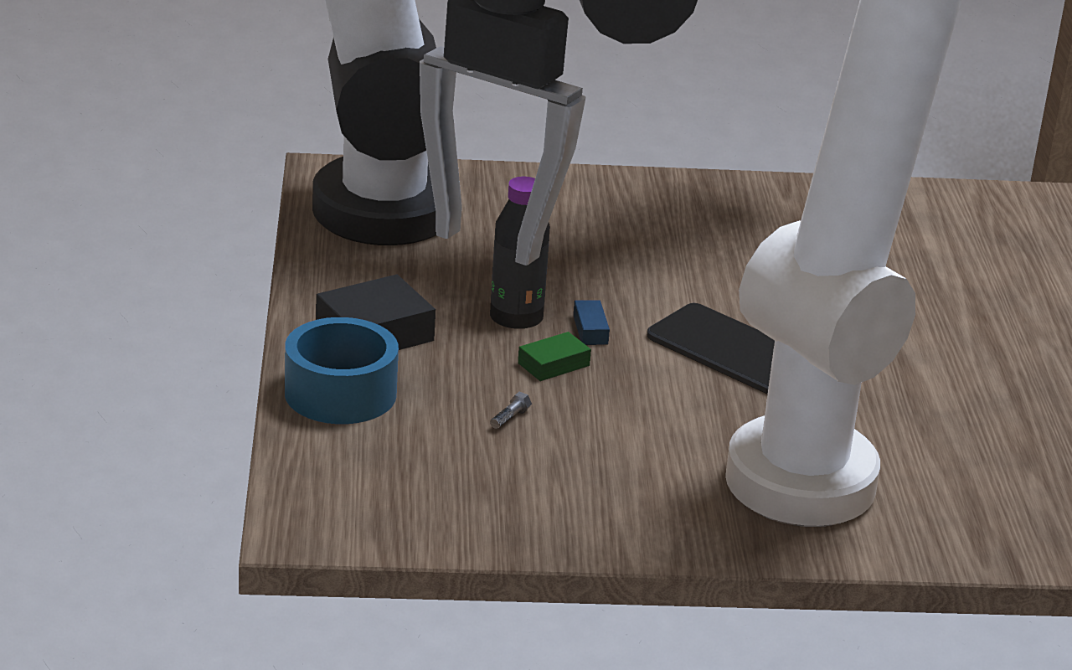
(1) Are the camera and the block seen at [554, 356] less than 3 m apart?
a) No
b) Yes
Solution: b
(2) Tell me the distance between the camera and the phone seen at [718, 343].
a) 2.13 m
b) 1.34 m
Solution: a
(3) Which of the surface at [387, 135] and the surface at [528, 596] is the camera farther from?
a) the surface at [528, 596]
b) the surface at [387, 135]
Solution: b
